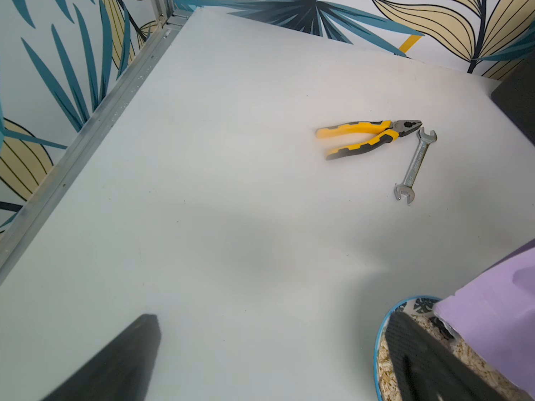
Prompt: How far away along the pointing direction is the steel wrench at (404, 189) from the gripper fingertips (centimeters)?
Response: 23.5 cm

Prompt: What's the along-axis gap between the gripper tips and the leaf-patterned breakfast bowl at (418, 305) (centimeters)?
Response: 9.3 cm

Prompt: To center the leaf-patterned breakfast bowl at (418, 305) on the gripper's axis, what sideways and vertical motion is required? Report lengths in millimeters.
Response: 140 mm to the right, then 111 mm down

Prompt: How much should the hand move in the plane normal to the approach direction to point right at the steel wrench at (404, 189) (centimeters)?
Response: 18.5 cm to the right, then 6.8 cm down

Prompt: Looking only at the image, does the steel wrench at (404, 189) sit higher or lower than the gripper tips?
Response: higher

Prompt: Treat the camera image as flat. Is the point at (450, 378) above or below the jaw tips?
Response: below

